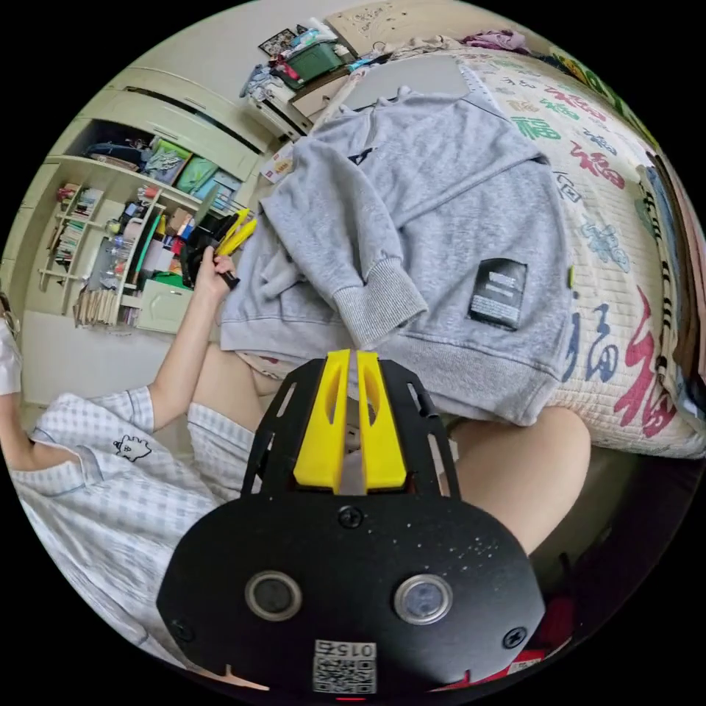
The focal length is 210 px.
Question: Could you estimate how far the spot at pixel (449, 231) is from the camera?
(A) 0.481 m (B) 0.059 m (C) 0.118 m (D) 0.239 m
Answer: (D)

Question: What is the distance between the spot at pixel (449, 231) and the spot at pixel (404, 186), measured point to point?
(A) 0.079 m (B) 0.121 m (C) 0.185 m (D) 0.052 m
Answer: (B)

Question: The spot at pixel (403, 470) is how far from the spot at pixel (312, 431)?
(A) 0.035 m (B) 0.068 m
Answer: (A)

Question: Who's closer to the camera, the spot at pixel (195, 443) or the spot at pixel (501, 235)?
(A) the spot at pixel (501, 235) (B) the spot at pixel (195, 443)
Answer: (A)

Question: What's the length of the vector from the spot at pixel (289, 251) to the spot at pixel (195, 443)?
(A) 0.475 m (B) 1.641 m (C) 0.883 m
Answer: (A)

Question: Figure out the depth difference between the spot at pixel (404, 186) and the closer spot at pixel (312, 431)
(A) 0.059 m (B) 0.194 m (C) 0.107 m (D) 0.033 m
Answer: (B)

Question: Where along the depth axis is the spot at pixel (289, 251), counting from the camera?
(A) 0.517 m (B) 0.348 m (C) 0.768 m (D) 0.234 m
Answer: (B)

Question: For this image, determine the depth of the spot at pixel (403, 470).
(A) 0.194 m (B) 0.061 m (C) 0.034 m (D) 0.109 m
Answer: (B)

